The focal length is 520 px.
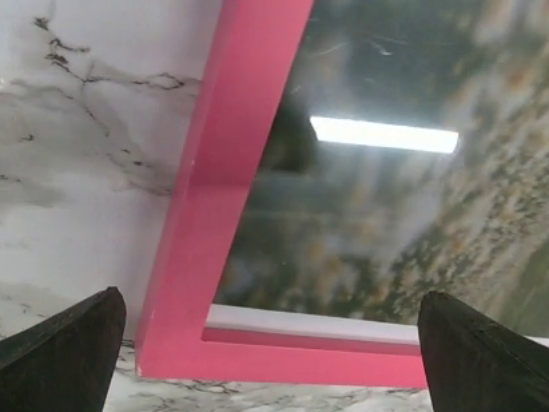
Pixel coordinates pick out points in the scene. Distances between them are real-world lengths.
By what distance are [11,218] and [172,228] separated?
0.053 metres

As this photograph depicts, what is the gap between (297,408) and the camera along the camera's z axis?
0.854ft

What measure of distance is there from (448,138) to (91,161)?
5.13 inches

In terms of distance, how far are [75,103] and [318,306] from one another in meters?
0.122

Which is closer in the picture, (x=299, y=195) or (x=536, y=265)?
(x=299, y=195)

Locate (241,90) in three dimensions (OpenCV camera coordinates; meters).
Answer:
(-0.010, -0.035, 0.162)

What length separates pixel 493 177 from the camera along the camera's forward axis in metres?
0.216

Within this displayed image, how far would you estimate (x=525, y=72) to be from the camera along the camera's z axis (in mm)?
196

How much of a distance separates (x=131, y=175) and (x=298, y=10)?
0.076 metres

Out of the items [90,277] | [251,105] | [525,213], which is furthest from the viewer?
[525,213]

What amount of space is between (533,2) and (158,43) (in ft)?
0.427

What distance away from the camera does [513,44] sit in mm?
190

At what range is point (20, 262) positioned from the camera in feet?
0.607

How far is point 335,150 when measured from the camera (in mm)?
192

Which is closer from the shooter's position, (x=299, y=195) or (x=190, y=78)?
(x=190, y=78)

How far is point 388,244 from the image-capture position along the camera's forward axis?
8.59 inches

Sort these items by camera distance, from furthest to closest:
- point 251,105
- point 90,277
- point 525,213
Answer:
point 525,213 → point 90,277 → point 251,105

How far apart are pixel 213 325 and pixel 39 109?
10.0 cm

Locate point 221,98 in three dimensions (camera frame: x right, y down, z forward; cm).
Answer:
(-1.6, -3.2, 16.1)

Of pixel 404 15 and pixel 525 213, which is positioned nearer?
pixel 404 15

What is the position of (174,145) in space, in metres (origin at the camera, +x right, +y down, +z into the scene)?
(-0.033, -0.020, 0.178)

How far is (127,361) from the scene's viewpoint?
21.9cm

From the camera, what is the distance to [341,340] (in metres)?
0.228
